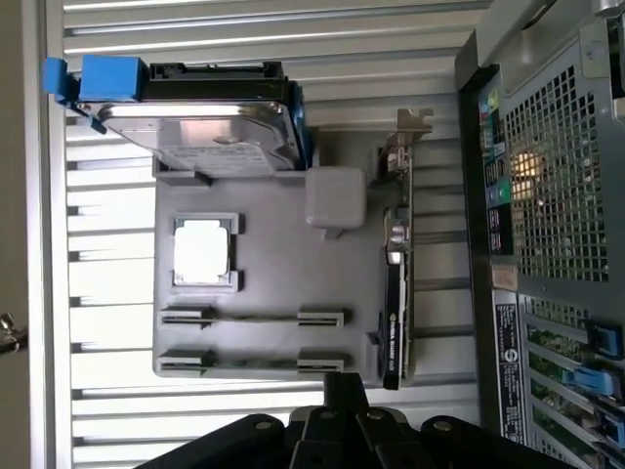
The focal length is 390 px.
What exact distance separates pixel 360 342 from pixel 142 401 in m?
0.194

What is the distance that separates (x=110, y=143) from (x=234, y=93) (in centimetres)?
21.7

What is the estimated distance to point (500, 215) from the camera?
286 millimetres

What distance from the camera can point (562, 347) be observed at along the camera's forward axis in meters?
0.230

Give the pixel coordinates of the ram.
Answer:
(255, 317)

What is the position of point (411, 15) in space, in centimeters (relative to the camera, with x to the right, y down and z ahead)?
(8.8, -19.6, 33.4)

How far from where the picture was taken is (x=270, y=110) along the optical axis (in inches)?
7.17

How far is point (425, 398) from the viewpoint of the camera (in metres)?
0.320

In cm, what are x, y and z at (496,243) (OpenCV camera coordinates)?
(14.2, 0.4, 29.4)

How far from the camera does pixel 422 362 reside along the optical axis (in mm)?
322

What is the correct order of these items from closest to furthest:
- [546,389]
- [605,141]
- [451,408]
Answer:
1. [605,141]
2. [546,389]
3. [451,408]

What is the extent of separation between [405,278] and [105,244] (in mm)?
257

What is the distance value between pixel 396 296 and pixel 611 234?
115mm

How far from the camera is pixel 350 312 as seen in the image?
1.034ft

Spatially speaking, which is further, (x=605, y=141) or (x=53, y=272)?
(x=53, y=272)

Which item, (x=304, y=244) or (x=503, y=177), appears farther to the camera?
(x=304, y=244)

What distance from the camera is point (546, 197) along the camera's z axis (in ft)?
0.741

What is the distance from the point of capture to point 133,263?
33.1 centimetres
